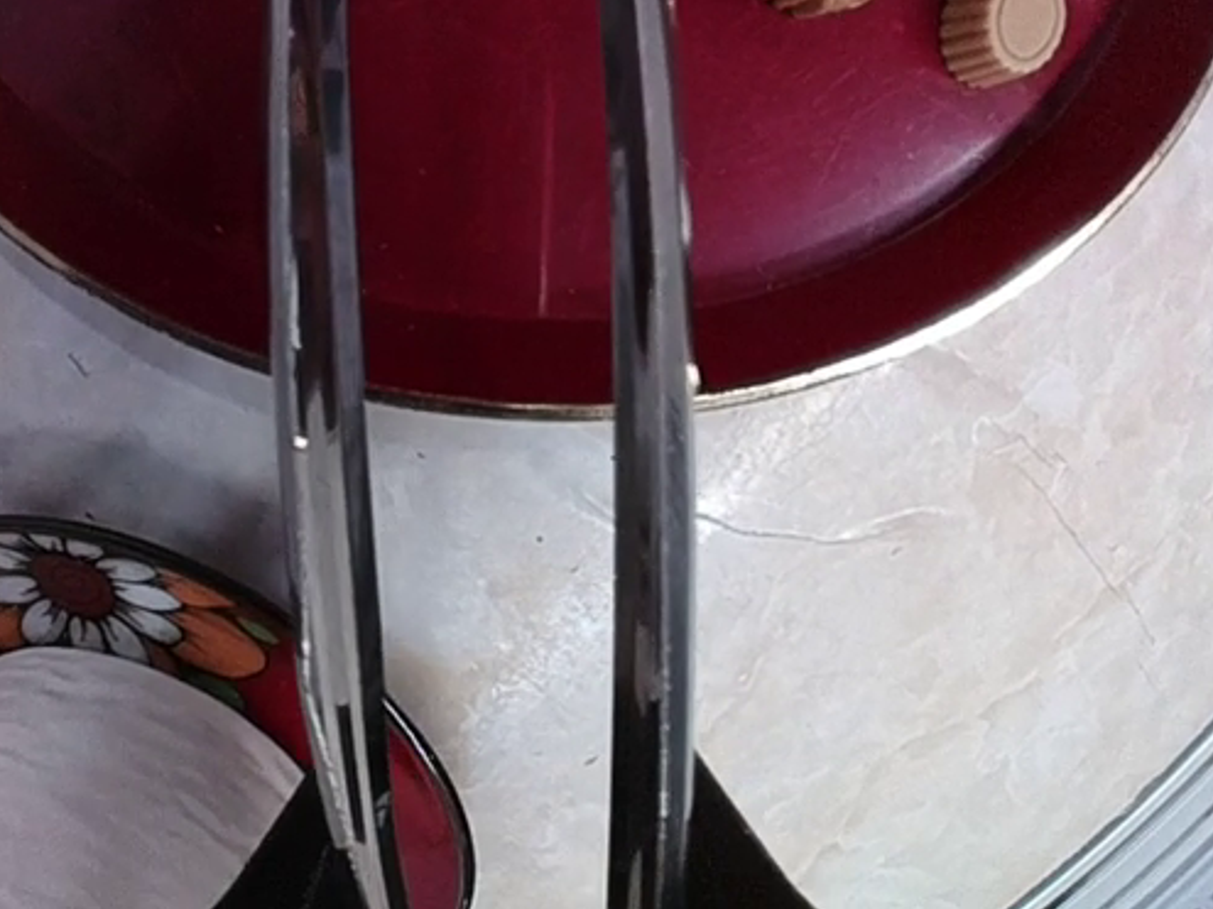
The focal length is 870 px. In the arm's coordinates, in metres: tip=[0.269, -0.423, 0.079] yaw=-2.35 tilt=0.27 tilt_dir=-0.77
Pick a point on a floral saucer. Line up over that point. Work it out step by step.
Floral saucer: pixel (30, 594)
Spot straight below the gripper: (501, 527)
Gap right in the image ≈ -0.098 m
Gap up in the image ≈ -0.013 m
Image right, in the arm's axes = (cos(yaw), sin(yaw)) = (cos(-2.35), sin(-2.35)) = (-0.703, -0.711)
Image up, in the arm's axes = (-sin(yaw), cos(yaw)) = (0.711, -0.703)
Move = gap right * image right + gap up * image up = -0.098 * (-0.703, -0.711) + (-0.013) * (0.711, -0.703) = (0.060, 0.079) m
Target = tip + move = (0.269, -0.423) + (0.060, 0.079) = (0.329, -0.344) m
Length of the move = sqrt(0.060^2 + 0.079^2) = 0.099 m
Lined up already (within 0.02 m)? 0.099 >= 0.02, so no
